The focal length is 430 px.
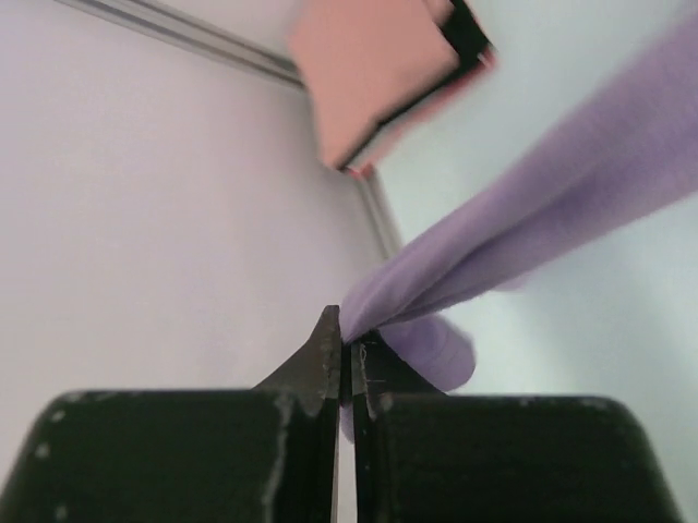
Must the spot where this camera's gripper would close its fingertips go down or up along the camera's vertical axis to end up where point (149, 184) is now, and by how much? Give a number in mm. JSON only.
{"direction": "up", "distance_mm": 93}

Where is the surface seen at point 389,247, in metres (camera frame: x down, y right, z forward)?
(-0.014, 0.050, 0.593)

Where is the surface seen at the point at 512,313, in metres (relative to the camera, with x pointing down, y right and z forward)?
(0.059, 0.167, 0.446)

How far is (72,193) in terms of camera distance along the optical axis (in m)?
0.380

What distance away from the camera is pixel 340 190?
0.654 metres

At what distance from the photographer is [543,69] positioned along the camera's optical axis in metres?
0.424

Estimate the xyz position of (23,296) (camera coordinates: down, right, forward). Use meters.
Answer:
(0.031, -0.252, 0.319)

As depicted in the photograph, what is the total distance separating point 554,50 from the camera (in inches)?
16.41

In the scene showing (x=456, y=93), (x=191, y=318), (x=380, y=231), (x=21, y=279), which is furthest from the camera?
(x=380, y=231)

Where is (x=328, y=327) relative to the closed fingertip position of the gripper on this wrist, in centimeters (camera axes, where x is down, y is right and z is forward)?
(0.1, -0.5, -3.4)

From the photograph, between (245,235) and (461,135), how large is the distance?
27.4 centimetres

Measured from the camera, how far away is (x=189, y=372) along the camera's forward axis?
1.237 feet

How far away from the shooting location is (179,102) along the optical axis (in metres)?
0.516

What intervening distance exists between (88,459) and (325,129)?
562 mm

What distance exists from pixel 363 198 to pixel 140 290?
1.162 feet

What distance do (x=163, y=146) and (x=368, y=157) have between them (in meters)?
0.249

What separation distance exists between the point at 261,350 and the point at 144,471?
0.422 meters

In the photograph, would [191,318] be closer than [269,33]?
Yes

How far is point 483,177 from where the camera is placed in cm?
46.7

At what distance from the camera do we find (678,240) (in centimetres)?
34.6

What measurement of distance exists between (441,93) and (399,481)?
0.502 m

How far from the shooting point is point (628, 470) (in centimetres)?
3.0

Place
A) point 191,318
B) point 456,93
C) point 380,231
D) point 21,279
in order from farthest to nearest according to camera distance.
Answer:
point 380,231 > point 456,93 > point 191,318 > point 21,279

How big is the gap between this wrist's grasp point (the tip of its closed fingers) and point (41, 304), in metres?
0.299

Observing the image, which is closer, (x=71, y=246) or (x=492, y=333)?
(x=71, y=246)

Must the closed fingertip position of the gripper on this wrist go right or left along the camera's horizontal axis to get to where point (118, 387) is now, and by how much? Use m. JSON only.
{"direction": "left", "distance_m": 0.187}

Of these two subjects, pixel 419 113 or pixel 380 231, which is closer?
pixel 419 113
